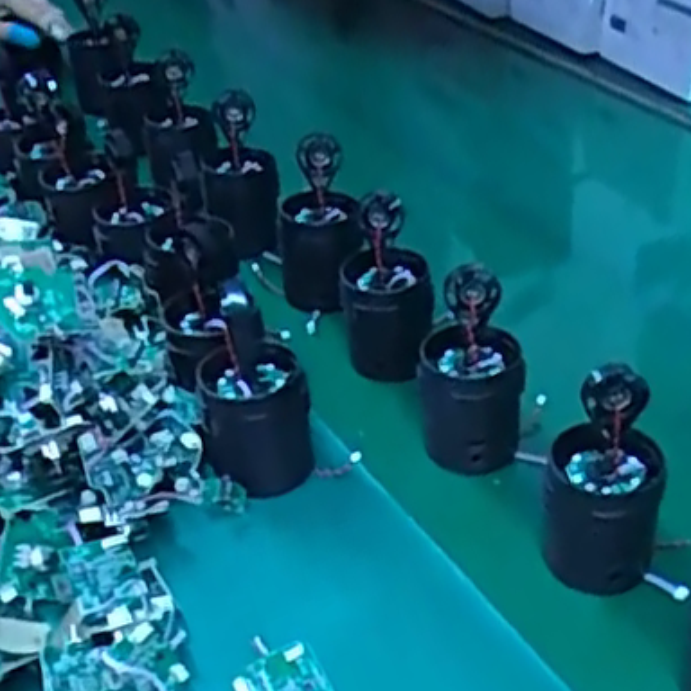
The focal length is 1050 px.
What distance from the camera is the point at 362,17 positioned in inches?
54.56

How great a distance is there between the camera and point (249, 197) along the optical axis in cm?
75.5

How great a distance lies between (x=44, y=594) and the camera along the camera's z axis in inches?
19.92

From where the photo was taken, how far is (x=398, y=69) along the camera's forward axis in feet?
4.61

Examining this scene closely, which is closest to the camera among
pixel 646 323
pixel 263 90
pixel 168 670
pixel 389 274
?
pixel 168 670

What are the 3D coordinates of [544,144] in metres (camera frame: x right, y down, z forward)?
(0.234, -0.235, 1.239)

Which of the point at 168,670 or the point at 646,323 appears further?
the point at 646,323

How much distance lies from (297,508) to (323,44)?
3.305 feet

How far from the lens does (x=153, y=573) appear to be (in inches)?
20.13

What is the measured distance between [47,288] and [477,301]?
22.8cm

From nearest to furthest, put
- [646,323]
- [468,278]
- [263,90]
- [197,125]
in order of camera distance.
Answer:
1. [468,278]
2. [197,125]
3. [646,323]
4. [263,90]

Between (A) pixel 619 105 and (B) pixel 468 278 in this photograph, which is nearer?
(B) pixel 468 278

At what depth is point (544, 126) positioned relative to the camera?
48.21 inches

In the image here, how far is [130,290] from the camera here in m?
0.65

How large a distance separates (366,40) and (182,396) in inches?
36.26

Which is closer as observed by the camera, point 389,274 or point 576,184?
point 389,274

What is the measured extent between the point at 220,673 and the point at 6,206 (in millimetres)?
451

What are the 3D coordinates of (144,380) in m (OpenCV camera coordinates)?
(-0.110, 0.020, 0.579)

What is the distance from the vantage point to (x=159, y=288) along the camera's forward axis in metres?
0.67

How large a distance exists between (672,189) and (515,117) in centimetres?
25.3

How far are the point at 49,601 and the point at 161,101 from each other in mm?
473

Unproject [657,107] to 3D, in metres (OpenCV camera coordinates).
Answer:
(0.301, -0.229, 1.012)

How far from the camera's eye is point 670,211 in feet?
3.75
